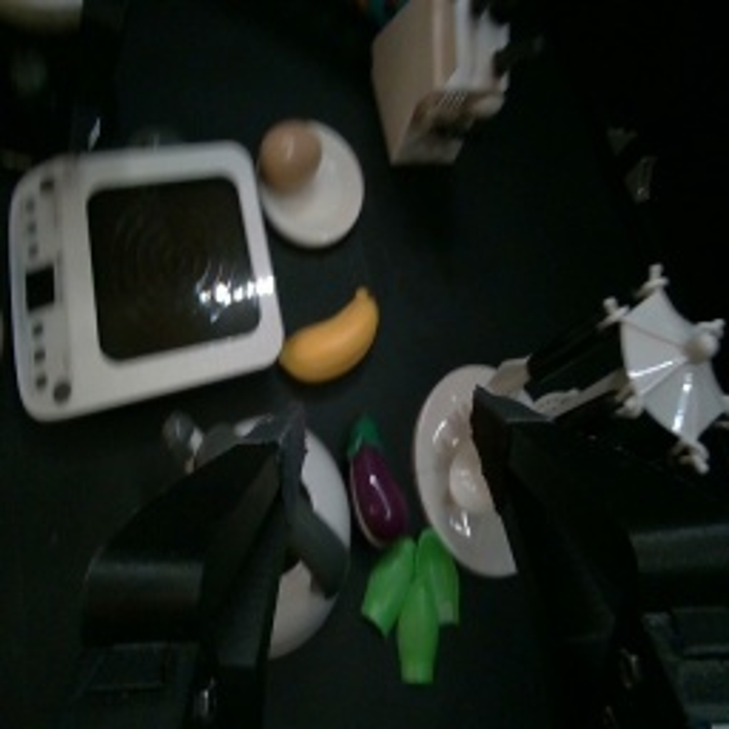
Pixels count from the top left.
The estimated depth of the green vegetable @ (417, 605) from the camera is 14.4 inches.
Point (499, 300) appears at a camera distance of 19.0 inches.
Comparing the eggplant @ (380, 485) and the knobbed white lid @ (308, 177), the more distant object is the knobbed white lid.
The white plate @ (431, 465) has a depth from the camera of 16.0 inches.
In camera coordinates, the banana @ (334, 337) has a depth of 15.4 inches.
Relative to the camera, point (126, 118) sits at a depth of 16.7 inches.
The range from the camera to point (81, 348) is 13.0 inches.
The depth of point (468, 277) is 18.9 inches.
